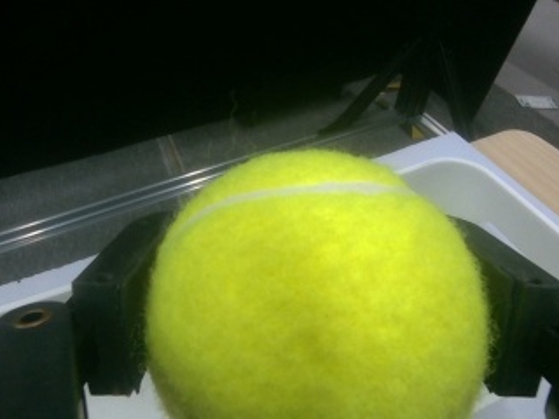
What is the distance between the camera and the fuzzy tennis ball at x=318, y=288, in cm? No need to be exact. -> 5 cm, roughly.
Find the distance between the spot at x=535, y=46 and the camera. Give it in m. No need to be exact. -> Approximately 1.86 m.
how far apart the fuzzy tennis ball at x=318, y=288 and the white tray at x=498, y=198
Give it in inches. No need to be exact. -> About 6 in.
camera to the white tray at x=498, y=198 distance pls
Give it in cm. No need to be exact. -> Roughly 18 cm.
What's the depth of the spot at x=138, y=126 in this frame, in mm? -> It's 1099 mm away.
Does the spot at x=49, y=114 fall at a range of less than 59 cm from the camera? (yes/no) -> No
